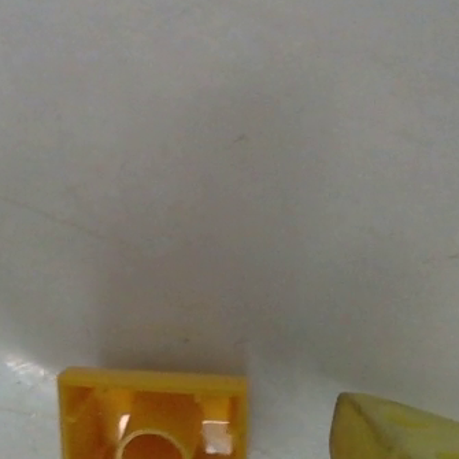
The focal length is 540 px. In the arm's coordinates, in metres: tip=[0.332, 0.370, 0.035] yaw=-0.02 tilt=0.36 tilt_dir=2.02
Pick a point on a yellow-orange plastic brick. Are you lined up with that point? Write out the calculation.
Yellow-orange plastic brick: pixel (155, 441)
Spot straight below the gripper: (158, 418)
Gap right in the picture ≈ -0.001 m
Gap up in the picture ≈ -0.006 m
Picture right, in the arm's axes = (cos(yaw), sin(yaw)) = (cos(-0.02), sin(-0.02)) = (1.000, -0.020)
Picture up, in the arm's axes = (-sin(yaw), cos(yaw)) = (0.020, 1.000)
Move = gap right · picture right + gap up · picture up = -0.001 · (1.000, -0.020) + (-0.006) · (0.020, 1.000) = (-0.001, -0.006) m
Goal = tip + move = (0.332, 0.370) + (-0.001, -0.006) = (0.331, 0.364) m
Distance to move = √((-0.001)² + (-0.006)²) = 0.006 m
Lined up (within 0.02 m)? 0.006 < 0.02, so yes
